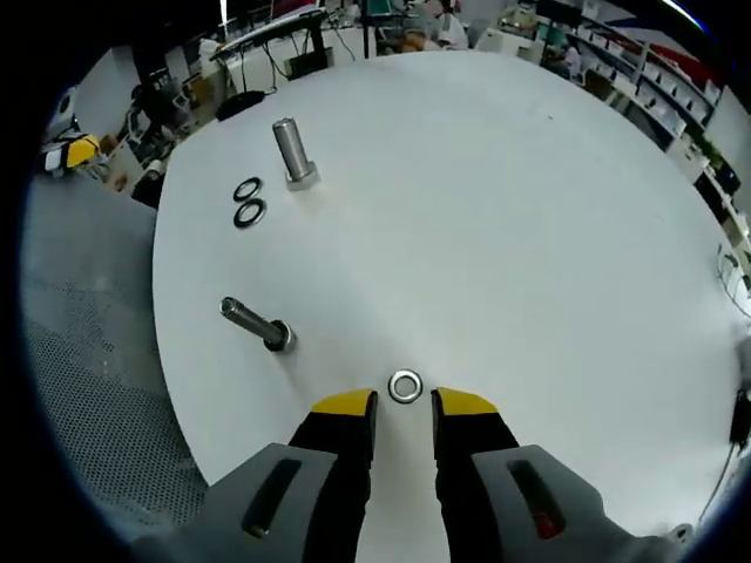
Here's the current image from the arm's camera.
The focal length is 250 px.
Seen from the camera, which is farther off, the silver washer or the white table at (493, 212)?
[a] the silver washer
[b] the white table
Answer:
b
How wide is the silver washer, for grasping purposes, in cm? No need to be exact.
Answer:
2cm
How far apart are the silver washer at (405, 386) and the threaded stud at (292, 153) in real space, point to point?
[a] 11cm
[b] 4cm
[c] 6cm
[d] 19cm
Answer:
d
